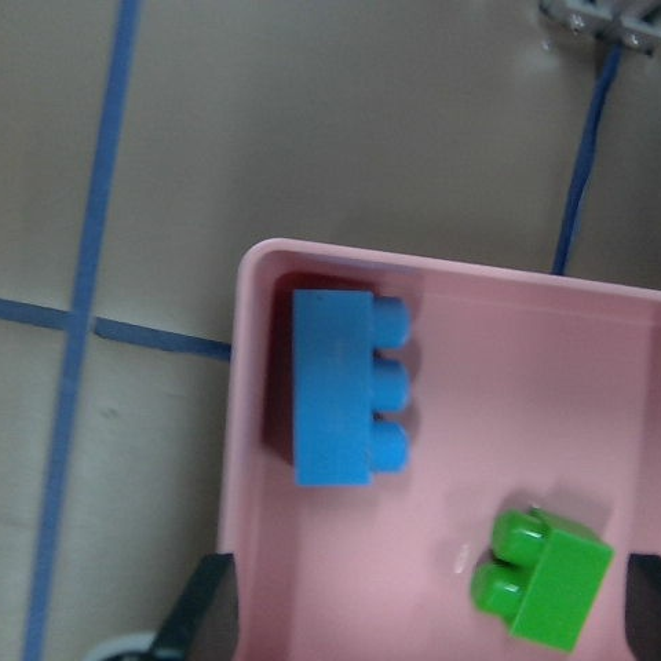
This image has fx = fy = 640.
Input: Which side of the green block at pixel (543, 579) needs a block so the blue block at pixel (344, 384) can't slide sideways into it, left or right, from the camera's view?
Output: Left.
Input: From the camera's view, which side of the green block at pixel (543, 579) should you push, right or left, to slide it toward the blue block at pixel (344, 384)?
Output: Right.
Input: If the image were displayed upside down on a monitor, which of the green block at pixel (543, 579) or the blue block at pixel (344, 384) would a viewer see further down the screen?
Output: The blue block.
